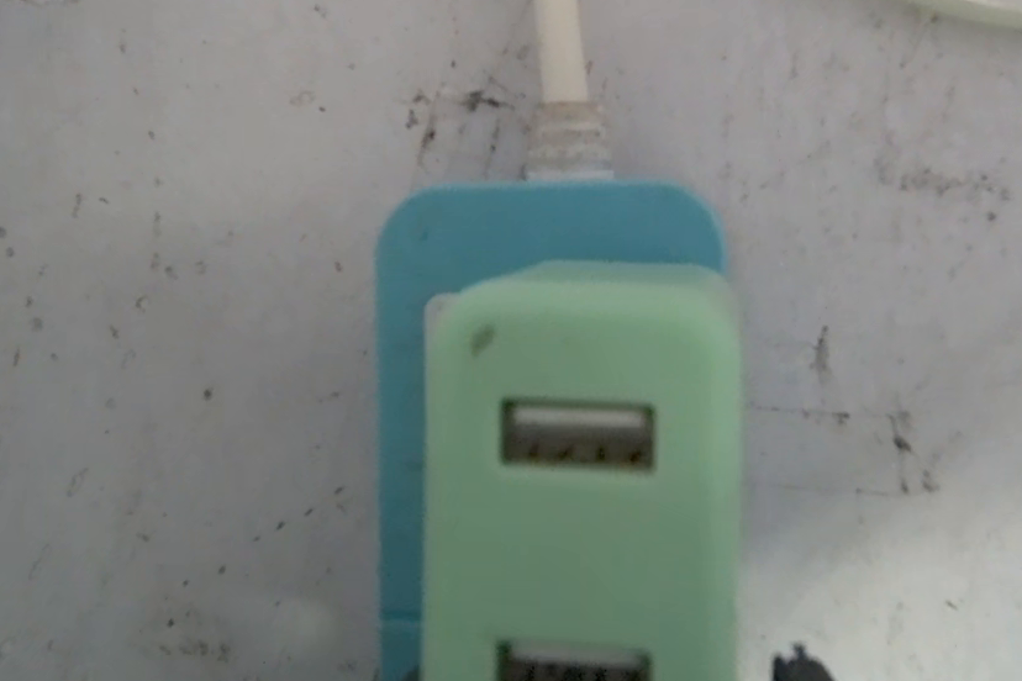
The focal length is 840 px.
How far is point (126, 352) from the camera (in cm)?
14.9
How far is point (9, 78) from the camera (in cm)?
15.1
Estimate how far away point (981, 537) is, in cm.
13.9
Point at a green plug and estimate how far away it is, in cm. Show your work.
Location: (583, 391)
Endpoints: (424, 540), (737, 546)
Apparent size = sqrt((737 - 424)^2 + (546 - 540)^2) = 313 px
Real size ≈ 2.5 cm
Depth = focal length * real size / apparent size = 840 * 2.5 / 313 = 6.7 cm
